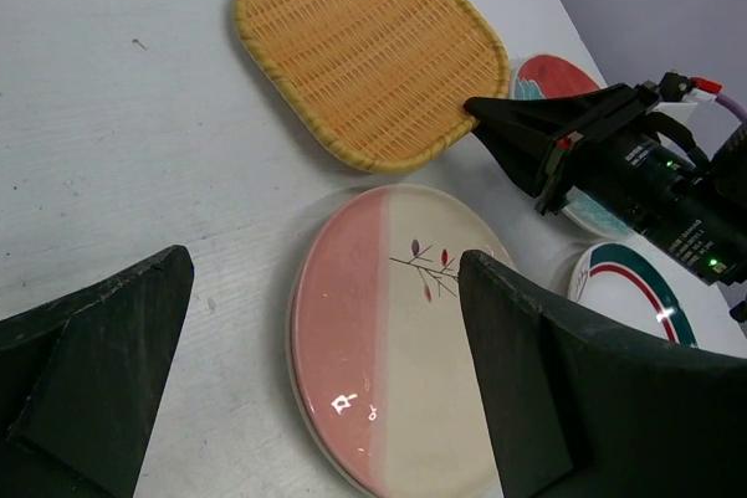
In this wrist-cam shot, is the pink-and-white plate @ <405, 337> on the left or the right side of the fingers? The lateral correction needed for the pink-and-white plate @ <405, 337> is to the right.
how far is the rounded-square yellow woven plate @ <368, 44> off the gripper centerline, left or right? Seen from the wrist camera, the rounded-square yellow woven plate @ <368, 44> is offset from the fingertips by 1.1 in right.
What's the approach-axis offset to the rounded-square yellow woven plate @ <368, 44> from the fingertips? Along where the gripper points, the separation between its tips and the rounded-square yellow woven plate @ <368, 44> is 11.1 in.
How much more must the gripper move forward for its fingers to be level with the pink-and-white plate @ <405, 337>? The approach depth from the fingertips to the pink-and-white plate @ <405, 337> is about 2.2 in.
